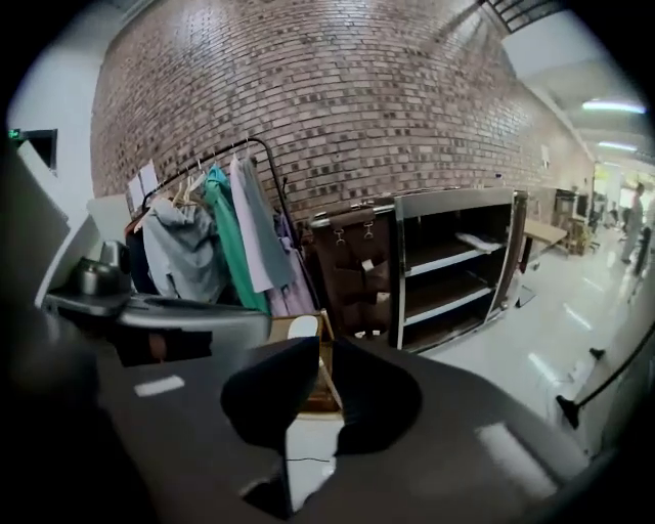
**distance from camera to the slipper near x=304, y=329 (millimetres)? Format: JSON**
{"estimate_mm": 613}

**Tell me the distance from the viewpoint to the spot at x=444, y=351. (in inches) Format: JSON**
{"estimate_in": 34.8}

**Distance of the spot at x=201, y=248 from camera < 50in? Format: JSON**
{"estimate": true}

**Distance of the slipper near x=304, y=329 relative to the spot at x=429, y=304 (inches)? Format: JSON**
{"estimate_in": 27.9}

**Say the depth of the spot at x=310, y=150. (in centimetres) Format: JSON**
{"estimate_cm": 84.4}

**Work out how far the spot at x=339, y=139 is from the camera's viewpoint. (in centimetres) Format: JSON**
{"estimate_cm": 82.5}

